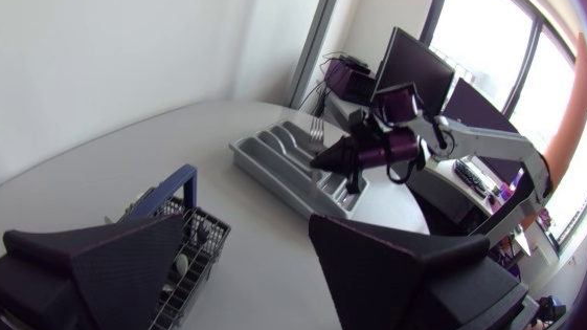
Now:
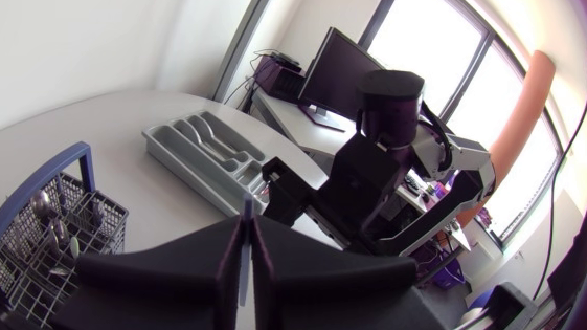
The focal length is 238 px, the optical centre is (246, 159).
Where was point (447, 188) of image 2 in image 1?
[512, 188]
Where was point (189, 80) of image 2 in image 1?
[264, 87]
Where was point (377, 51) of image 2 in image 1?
[439, 46]
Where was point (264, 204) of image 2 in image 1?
[348, 212]
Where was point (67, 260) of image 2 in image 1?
[173, 275]
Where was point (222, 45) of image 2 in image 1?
[292, 50]
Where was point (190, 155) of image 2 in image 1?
[277, 166]
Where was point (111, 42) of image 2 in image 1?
[186, 56]
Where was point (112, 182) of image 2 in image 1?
[203, 195]
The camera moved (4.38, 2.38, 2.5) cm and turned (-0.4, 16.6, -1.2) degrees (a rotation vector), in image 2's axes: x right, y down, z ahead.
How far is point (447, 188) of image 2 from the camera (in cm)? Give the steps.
Match in image 1: (512, 188)
Lens distortion: too large to triangulate
Depth ≈ 159.6 cm
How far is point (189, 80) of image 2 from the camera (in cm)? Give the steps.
Match in image 1: (264, 87)
Lens distortion: small
Corrected for the turn = (264, 87) rotated by (0.4, -16.6, 1.2) degrees = (196, 83)
Shift in x = 196 − 189 = 7 px, too small to triangulate
Depth ≈ 118.0 cm
